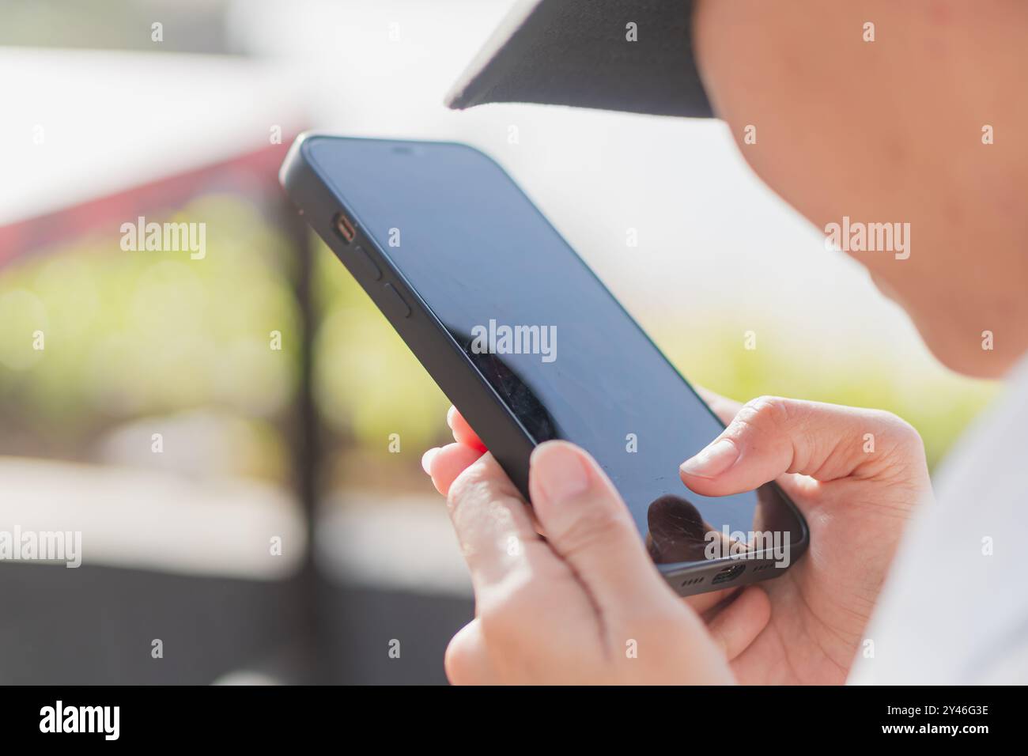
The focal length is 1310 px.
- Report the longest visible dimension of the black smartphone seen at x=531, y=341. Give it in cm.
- 14.5 cm.
